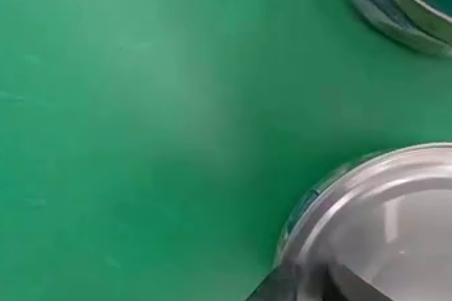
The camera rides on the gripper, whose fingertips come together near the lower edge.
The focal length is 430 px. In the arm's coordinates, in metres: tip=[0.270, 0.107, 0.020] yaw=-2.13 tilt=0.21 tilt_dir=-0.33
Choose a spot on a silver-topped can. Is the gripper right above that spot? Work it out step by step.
Silver-topped can: at (450, 283)
Going straight down, the gripper lands at: (312, 256)
Gap right in the picture ~ 0.041 m
Gap up in the picture ~ -0.006 m
Picture right, in the arm's axes = (cos(yaw), sin(yaw)) = (cos(-2.13), sin(-2.13)) = (-0.531, -0.848)
Picture up, in the arm's axes = (-sin(yaw), cos(yaw)) = (0.848, -0.531)
Move = gap right * picture right + gap up * picture up = 0.041 * (-0.531, -0.848) + (-0.006) * (0.848, -0.531) = (-0.027, -0.032) m
New position = tip + move = (0.270, 0.107) + (-0.027, -0.032) = (0.243, 0.075) m
Length of the move = sqrt((-0.027)**2 + (-0.032)**2) = 0.042 m
Lined up (within 0.02 m)? 0.042 >= 0.02, so no
